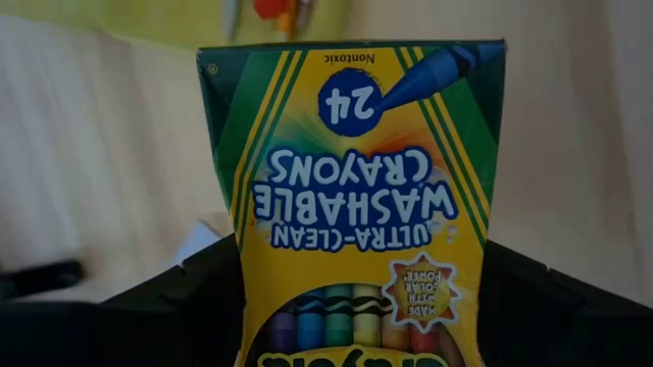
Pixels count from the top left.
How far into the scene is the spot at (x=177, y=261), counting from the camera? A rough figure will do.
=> 10 in
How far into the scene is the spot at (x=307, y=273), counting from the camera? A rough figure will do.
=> 4 in
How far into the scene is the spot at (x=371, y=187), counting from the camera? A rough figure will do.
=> 3 in
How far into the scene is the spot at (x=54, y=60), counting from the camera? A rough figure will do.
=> 10 in
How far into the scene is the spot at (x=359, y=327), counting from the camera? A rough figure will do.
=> 4 in
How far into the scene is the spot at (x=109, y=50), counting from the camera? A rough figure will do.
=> 9 in
